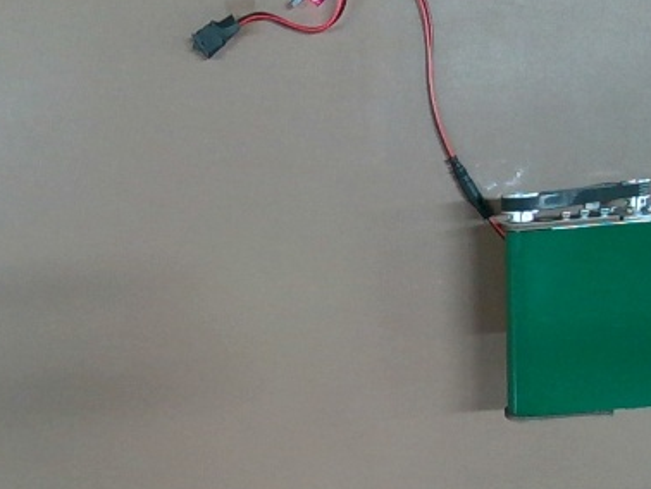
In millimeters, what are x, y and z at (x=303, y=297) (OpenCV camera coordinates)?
(-19, 46, 582)

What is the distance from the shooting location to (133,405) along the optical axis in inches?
23.02

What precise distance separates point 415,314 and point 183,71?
0.933 ft

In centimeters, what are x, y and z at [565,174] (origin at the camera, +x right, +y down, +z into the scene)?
(19.9, -5.7, 58.2)

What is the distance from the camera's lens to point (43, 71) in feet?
1.762

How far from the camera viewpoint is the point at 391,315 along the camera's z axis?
59.0cm

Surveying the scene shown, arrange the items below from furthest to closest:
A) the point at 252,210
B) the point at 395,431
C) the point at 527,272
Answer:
1. the point at 395,431
2. the point at 252,210
3. the point at 527,272

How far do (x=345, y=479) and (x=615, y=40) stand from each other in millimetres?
438

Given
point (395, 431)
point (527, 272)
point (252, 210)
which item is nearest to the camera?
point (527, 272)

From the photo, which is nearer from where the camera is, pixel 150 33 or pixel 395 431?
pixel 150 33

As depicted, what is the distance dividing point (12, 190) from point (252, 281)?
0.718 feet

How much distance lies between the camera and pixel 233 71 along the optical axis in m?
0.549

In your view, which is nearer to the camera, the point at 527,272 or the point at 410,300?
the point at 527,272

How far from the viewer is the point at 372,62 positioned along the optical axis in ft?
1.827

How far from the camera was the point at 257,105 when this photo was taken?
1.820ft

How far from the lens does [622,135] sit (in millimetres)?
581

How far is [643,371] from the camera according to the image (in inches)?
21.06

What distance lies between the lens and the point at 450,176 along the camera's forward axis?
0.576 metres

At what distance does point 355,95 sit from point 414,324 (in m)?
0.202

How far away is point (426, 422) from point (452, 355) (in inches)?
2.63

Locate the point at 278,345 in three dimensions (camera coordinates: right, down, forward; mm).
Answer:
(-42, 90, 586)

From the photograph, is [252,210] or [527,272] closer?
[527,272]

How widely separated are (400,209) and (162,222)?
0.202m
